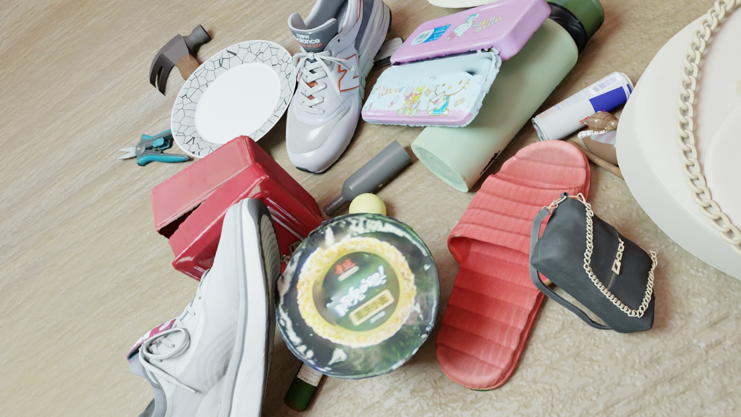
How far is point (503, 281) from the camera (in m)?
0.45
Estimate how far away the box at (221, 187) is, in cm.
55.7
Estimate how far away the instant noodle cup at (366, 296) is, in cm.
47.9
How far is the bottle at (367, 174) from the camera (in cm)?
59.6
